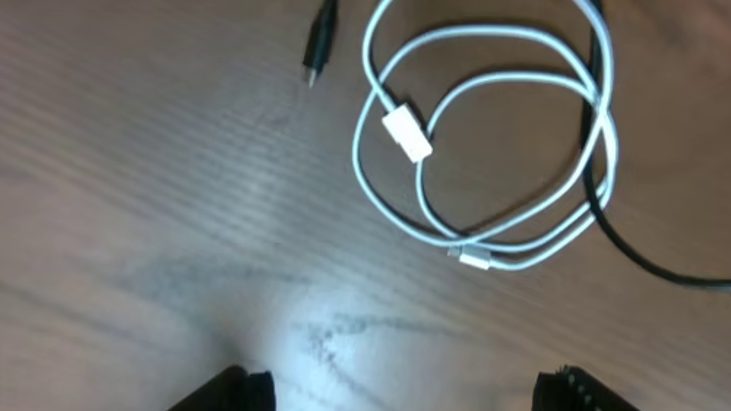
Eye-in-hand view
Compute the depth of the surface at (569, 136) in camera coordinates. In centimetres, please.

22.9

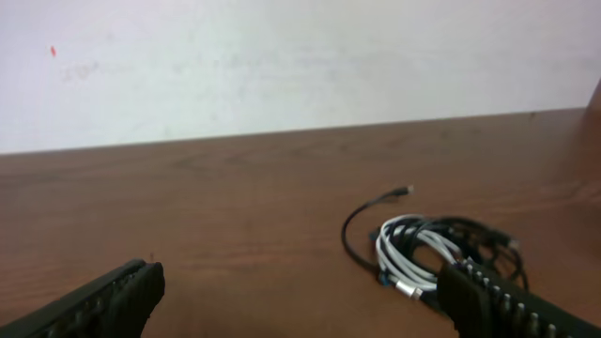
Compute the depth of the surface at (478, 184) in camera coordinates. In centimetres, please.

48.7

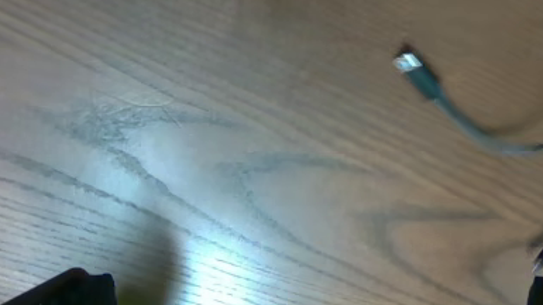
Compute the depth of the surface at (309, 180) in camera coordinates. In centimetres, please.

33.0

